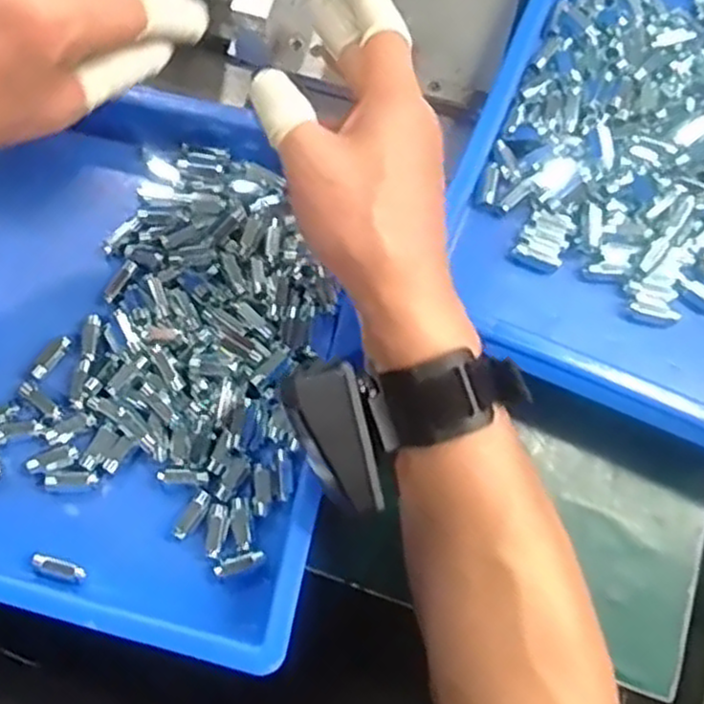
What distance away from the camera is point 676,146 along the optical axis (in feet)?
1.49

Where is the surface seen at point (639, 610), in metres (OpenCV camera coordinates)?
(0.151, 0.137, 0.419)

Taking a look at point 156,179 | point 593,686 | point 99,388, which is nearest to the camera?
point 593,686

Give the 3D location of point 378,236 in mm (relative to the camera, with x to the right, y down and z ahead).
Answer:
(10, -48, 322)

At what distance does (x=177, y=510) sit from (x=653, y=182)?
327mm

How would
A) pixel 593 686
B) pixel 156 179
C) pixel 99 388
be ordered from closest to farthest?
pixel 593 686 → pixel 99 388 → pixel 156 179

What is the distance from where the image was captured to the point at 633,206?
1.514 feet

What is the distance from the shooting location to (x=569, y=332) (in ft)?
1.50

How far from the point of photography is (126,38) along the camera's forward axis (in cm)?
32.3

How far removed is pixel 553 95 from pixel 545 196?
0.210 feet

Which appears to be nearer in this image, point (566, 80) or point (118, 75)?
point (118, 75)

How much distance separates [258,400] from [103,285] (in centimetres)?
11.8

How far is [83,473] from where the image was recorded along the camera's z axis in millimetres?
403

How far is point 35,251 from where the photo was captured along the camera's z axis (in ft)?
1.45

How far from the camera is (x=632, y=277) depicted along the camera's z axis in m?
0.46

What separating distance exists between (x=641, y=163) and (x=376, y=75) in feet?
0.62

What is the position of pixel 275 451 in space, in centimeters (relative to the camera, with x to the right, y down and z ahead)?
(-4.2, 5.5, 41.6)

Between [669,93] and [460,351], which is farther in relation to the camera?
[669,93]

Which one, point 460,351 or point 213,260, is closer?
point 460,351

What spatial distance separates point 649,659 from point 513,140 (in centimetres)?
30.2

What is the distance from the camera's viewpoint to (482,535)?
32.7cm

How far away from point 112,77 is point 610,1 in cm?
33.5

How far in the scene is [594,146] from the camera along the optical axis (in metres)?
0.46
